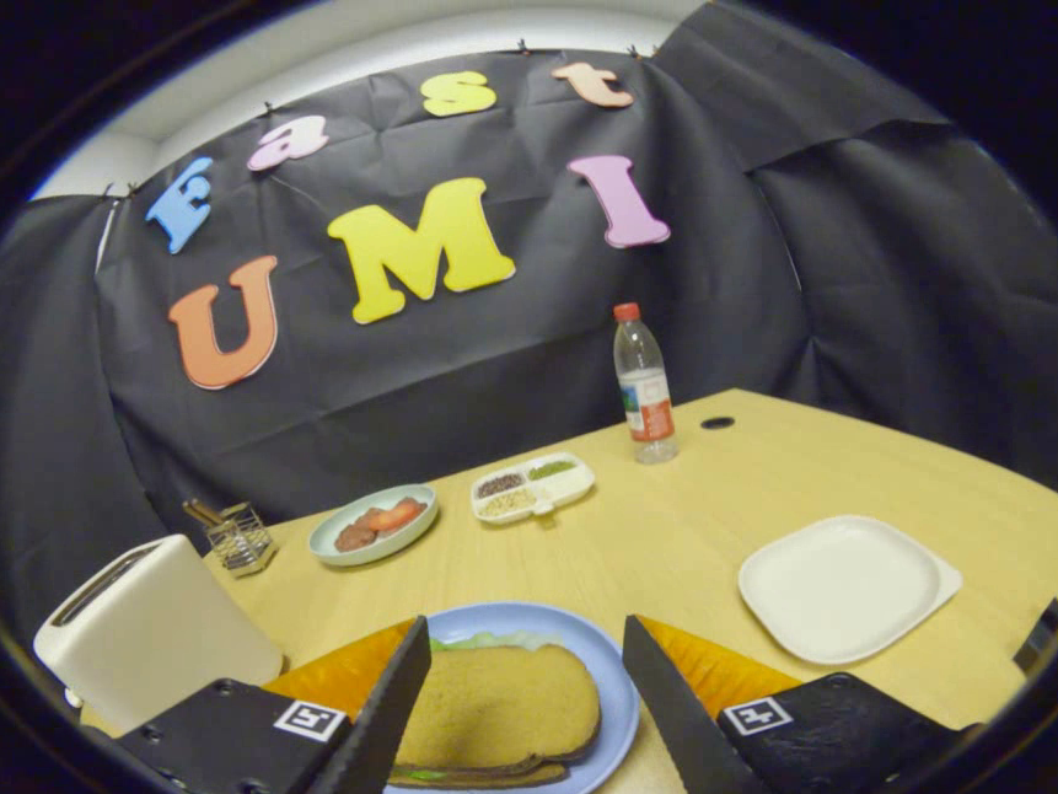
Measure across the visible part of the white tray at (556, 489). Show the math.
Actual size: about 16.1 cm
Edges: (472, 508), (588, 469)
Size in the image = sqrt((588 - 472)^2 + (508 - 469)^2) = 122 px
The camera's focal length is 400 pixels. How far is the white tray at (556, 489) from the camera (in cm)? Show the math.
Depth = focal length * actual size / size in the image = 400 * 16.1 / 122 = 52.8 cm
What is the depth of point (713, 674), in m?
0.089
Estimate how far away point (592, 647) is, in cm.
20.7
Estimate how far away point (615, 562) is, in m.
0.330
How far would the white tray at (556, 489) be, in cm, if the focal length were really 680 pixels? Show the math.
Depth = focal length * actual size / size in the image = 680 * 16.1 / 122 = 89.7 cm
